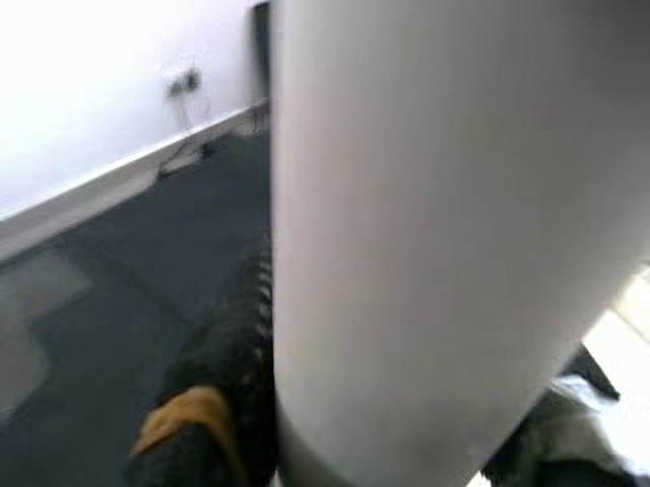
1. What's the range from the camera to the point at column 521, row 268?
5.6 cm
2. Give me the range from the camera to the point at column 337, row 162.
5.6 cm
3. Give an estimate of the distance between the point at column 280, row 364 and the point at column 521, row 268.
3.7 cm
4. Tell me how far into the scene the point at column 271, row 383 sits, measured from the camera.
6.3 cm
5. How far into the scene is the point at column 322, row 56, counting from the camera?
5.0 cm
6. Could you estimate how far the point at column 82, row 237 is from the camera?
34.5 cm
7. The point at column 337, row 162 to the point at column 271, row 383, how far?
3.5 cm
